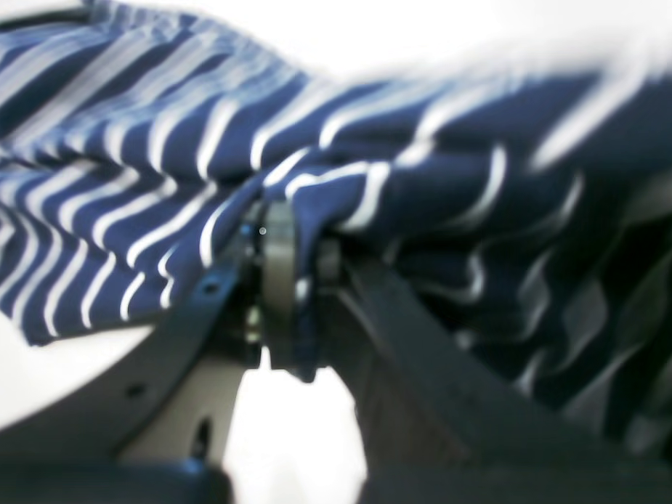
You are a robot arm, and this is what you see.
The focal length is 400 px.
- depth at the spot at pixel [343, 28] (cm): 23
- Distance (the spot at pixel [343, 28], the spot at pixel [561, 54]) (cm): 11
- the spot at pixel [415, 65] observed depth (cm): 21
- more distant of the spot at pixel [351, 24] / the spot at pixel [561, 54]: spot at pixel [351, 24]
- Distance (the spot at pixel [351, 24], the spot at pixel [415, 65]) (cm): 5
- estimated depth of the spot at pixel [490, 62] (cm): 20
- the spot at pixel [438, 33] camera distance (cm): 21
